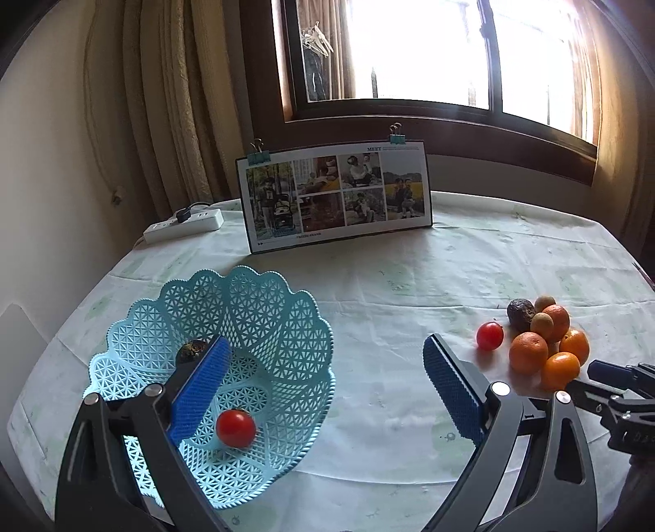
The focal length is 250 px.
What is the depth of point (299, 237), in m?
0.370
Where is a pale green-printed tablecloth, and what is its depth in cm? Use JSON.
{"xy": [389, 295], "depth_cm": 27.1}
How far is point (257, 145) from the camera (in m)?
0.322
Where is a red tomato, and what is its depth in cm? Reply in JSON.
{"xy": [236, 428], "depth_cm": 13.9}
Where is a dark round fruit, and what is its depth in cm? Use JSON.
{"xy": [190, 351], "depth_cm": 18.8}
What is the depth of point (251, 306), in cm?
23.4
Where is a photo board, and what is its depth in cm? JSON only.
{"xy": [336, 197], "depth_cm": 36.0}
